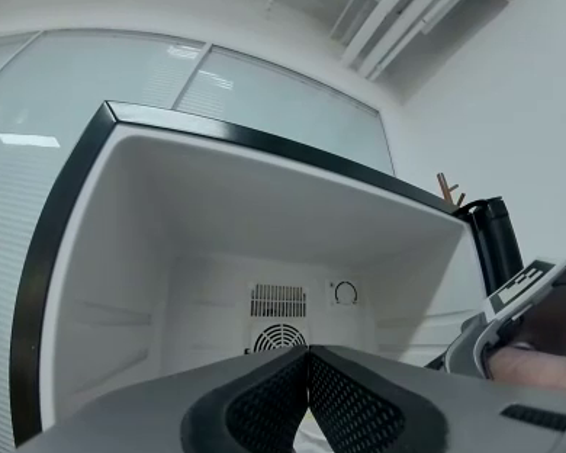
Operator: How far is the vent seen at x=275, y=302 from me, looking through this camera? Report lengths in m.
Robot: I'd say 0.310 m.
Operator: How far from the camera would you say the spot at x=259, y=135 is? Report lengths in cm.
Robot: 15.7 cm or so.
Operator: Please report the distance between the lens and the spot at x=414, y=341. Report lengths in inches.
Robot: Looks like 9.9 in.
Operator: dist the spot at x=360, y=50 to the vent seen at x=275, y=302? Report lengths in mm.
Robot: They're about 1601 mm apart.
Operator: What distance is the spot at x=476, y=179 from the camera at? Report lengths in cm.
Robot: 79.6 cm from the camera.
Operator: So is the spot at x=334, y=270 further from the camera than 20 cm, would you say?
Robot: yes
